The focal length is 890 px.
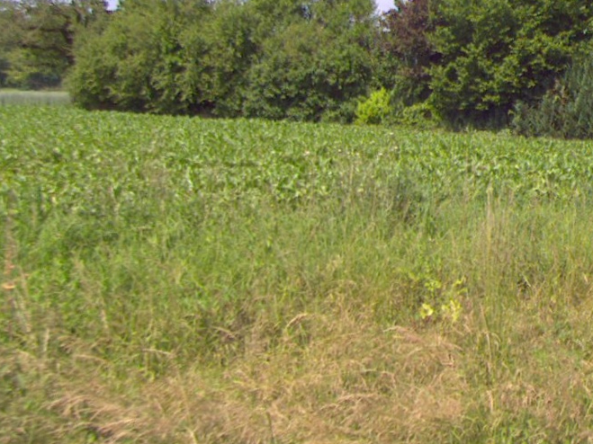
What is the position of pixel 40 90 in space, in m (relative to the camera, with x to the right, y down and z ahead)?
(-15.54, -7.90, 59.09)

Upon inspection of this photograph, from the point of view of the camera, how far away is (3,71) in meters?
52.5

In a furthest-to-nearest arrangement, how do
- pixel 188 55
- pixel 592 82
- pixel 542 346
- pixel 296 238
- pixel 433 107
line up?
pixel 188 55, pixel 433 107, pixel 592 82, pixel 296 238, pixel 542 346

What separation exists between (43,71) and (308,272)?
48.3m

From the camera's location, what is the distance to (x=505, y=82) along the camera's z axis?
2925 cm

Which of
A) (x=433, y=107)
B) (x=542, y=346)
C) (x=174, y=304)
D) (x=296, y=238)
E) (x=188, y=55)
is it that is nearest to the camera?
(x=174, y=304)

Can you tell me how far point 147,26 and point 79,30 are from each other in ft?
30.0

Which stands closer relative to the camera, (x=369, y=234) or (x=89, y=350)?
(x=89, y=350)

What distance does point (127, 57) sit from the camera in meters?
41.1

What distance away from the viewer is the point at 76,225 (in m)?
6.94

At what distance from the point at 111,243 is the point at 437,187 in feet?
15.1

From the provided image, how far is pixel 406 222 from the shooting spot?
28.0 feet

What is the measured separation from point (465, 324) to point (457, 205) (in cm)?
246

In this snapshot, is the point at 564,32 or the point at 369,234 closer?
the point at 369,234

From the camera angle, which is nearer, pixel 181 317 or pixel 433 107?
pixel 181 317

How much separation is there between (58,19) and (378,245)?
46398 millimetres

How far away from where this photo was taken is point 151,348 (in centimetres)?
596

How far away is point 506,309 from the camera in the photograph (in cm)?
729

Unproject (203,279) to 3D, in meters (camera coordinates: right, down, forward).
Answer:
(-0.65, 0.41, 6.72)

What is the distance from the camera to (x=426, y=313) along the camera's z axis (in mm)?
7139

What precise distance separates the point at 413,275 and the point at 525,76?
23.7 m

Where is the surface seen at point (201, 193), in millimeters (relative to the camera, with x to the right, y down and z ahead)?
(-888, -263, 8878)

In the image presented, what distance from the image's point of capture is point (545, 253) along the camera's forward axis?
315 inches
